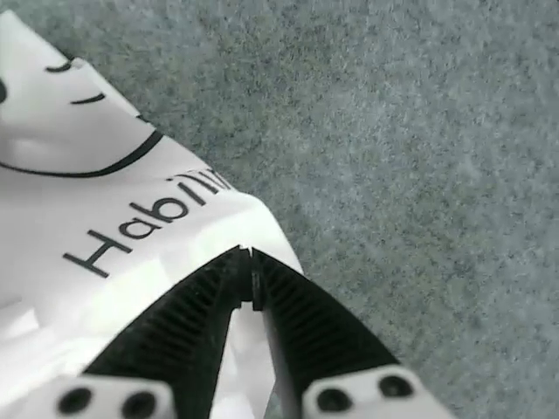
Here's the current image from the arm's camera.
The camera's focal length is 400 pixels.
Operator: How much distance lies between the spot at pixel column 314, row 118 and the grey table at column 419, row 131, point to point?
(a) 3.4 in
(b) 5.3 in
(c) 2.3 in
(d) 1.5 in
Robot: c
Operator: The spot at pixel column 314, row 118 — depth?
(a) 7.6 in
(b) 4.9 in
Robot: a
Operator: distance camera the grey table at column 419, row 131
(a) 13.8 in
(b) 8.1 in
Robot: b
